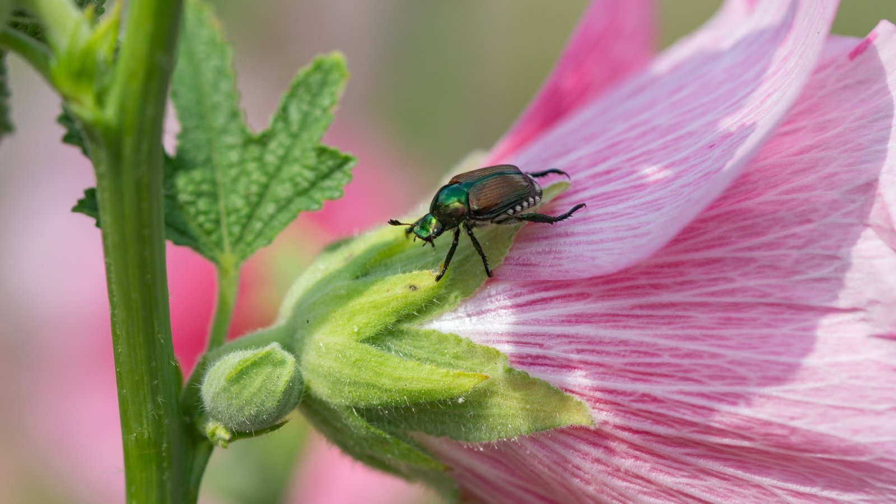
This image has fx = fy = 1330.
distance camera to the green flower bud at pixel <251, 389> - 0.105 m
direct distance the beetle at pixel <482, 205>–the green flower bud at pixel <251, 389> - 0.025 m
